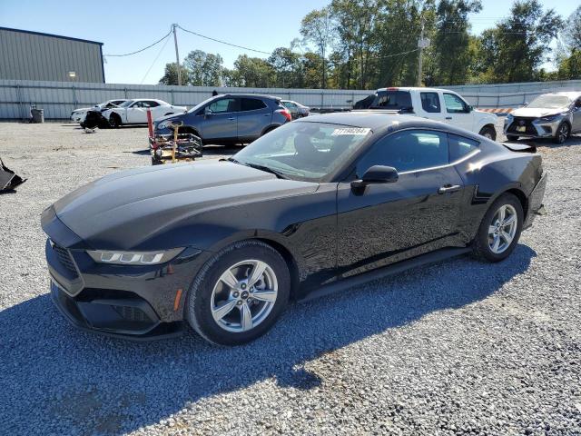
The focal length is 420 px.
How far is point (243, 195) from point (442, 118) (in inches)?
369

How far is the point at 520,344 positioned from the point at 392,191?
1388mm

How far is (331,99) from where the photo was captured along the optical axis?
3288 centimetres

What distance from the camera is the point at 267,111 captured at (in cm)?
1228

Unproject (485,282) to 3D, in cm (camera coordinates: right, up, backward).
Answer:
(175, -58, -382)

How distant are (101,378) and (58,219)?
110 centimetres

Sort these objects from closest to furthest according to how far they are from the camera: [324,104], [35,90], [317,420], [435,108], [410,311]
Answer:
1. [317,420]
2. [410,311]
3. [435,108]
4. [35,90]
5. [324,104]

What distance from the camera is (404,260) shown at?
141 inches

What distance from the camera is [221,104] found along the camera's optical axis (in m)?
12.0

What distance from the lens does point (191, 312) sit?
2.57 meters

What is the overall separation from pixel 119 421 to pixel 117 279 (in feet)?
2.41

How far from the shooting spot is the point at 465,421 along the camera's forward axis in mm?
2186

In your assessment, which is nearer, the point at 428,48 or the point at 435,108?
the point at 435,108

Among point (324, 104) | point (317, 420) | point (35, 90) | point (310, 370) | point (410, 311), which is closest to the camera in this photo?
point (317, 420)

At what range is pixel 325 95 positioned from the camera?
32.6 meters

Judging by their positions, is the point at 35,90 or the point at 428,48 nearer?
the point at 35,90

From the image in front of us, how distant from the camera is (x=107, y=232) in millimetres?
2498

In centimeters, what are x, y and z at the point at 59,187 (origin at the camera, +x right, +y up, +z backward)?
(-402, 53, -739)

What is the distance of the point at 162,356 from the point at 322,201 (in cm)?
147

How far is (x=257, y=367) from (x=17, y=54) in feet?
130

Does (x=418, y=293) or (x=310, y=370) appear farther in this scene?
(x=418, y=293)

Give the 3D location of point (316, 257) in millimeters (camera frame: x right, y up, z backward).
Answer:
(184, -281, -3016)

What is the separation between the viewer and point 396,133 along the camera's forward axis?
355 cm
